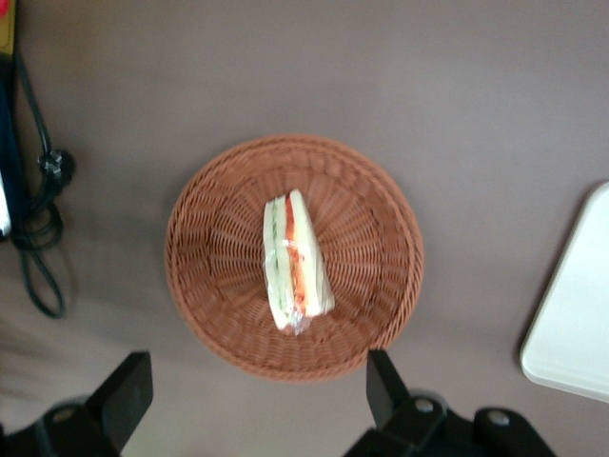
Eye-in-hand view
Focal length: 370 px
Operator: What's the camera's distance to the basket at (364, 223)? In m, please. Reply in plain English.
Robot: The distance between the lens and the basket at (364, 223) is 0.442 meters.
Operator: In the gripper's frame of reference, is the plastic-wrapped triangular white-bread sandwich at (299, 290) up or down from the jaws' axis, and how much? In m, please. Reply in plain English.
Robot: For the arm to point straight at the plastic-wrapped triangular white-bread sandwich at (299, 290), its up/down shift in the gripper's frame is 0.035 meters down.
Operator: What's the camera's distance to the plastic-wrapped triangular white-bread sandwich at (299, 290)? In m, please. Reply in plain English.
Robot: The distance between the lens and the plastic-wrapped triangular white-bread sandwich at (299, 290) is 0.357 meters.
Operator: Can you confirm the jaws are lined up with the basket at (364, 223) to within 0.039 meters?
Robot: Nope.
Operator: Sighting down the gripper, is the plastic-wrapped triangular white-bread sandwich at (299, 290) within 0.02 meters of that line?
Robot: Nope.
